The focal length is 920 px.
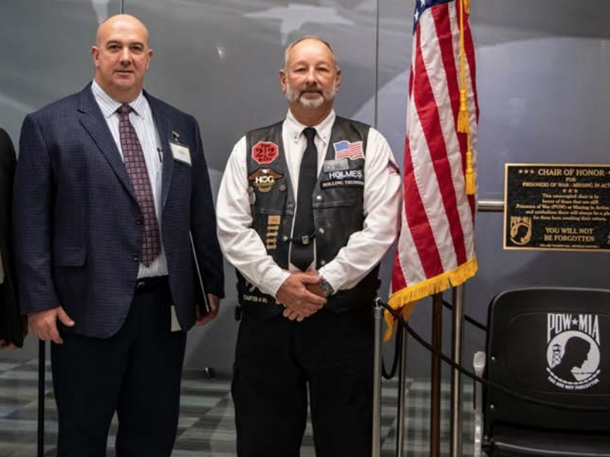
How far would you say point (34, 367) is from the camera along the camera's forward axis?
4.42 metres

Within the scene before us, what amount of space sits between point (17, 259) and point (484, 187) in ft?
6.74

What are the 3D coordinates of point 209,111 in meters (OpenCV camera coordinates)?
(-0.44, -0.54, 4.21)

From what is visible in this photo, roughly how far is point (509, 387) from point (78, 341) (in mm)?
1490

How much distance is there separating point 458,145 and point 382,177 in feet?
0.92

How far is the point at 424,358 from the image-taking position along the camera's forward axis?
421 cm

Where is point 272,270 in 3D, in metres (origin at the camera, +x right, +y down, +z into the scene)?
(-0.11, 0.14, 3.03)

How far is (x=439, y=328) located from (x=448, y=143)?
64 centimetres

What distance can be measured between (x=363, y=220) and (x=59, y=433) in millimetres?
1298

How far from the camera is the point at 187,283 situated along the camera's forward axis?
325cm

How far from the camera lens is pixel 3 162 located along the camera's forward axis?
3237 mm

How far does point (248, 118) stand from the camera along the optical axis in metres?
4.19

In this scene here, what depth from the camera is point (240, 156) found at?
324cm

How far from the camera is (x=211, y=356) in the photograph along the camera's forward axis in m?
4.30

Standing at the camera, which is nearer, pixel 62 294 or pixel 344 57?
pixel 62 294

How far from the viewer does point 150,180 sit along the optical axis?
10.6 feet

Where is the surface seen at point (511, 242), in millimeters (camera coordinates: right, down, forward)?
(680, 46, 3082)

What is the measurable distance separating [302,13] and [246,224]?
1377 mm

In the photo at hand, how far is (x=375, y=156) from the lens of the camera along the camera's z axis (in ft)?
10.5

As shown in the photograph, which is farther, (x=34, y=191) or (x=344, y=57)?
(x=344, y=57)
